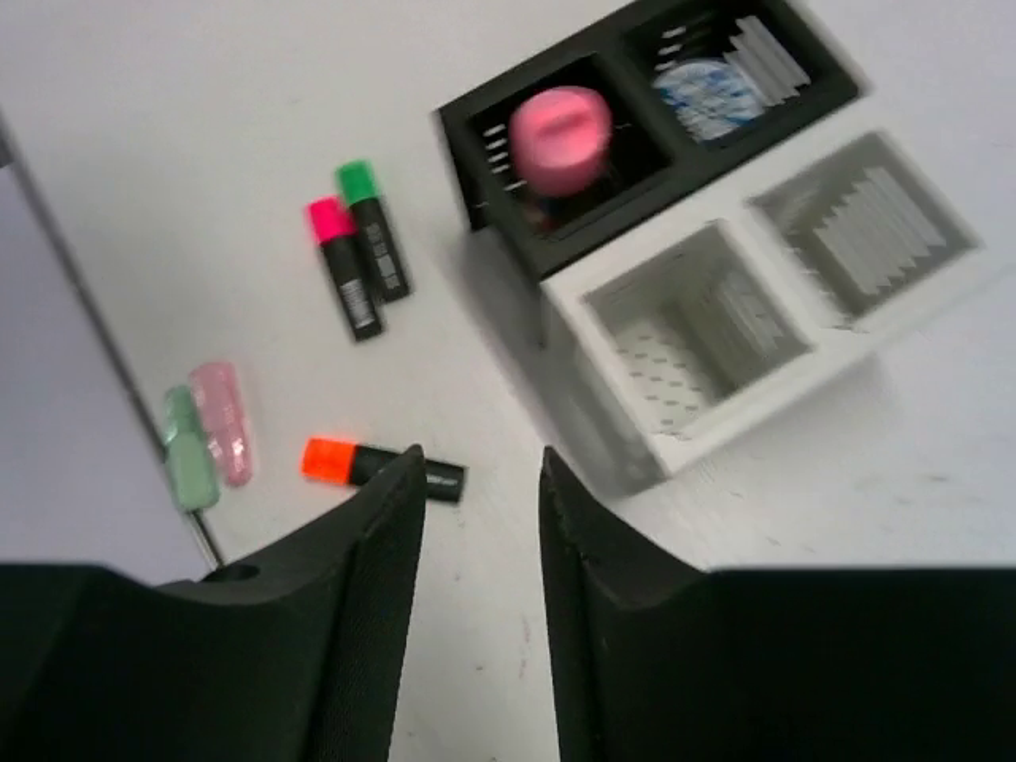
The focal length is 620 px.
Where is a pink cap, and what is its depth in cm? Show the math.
Location: (559, 130)
Opposite edges: (560, 88), (560, 196)
Size in pixels = 196 - 88 = 108 px
True size ≈ 4.8 cm
Depth = focal length * true size / size in pixels = 620 * 4.8 / 108 = 27.6 cm
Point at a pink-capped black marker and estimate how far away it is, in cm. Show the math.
Location: (334, 226)
Opposite edges: (323, 199), (373, 337)
Size in pixels = sqrt((373 - 323)^2 + (337 - 199)^2) = 147 px
True size ≈ 10.6 cm
Depth = focal length * true size / size in pixels = 620 * 10.6 / 147 = 44.7 cm
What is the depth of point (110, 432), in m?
0.424
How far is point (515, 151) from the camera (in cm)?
30.5
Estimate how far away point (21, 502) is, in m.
0.418
